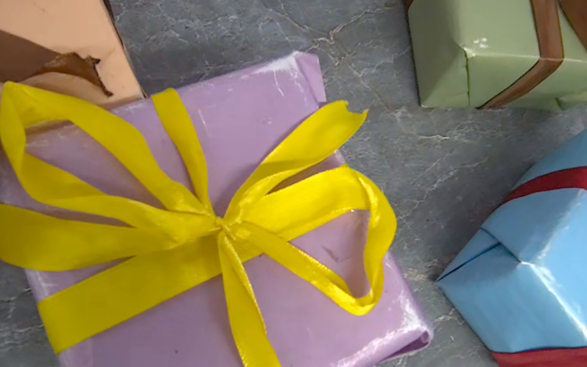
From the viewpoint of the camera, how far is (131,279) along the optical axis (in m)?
0.159

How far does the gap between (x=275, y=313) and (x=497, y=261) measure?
0.130 m

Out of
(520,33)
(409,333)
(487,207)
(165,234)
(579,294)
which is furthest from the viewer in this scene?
(487,207)

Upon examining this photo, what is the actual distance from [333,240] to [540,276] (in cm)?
10.6

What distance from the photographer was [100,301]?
0.155 metres

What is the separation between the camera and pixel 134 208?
0.152 m

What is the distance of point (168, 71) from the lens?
27.6cm

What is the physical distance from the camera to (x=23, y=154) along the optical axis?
155mm

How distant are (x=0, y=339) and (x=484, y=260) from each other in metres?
0.253

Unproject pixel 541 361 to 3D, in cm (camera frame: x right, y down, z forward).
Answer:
(13.5, 9.1, 22.7)

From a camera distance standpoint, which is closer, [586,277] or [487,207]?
[586,277]

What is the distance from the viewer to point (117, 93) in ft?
0.632

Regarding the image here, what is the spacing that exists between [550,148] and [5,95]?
34.4cm

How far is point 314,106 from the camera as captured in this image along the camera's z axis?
0.203 metres

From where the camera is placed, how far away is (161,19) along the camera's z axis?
0.285 meters

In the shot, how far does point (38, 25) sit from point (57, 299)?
4.32 inches

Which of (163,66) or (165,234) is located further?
(163,66)

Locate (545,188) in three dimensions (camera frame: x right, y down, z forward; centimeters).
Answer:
(14.4, 0.4, 24.9)

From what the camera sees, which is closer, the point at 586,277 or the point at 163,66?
the point at 586,277

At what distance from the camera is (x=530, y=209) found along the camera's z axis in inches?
9.43

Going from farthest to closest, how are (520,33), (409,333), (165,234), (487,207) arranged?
(487,207) > (520,33) > (409,333) > (165,234)

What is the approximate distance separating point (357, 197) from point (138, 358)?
0.103 m

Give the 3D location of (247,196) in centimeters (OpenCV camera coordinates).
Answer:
(-1.8, 0.5, 17.1)
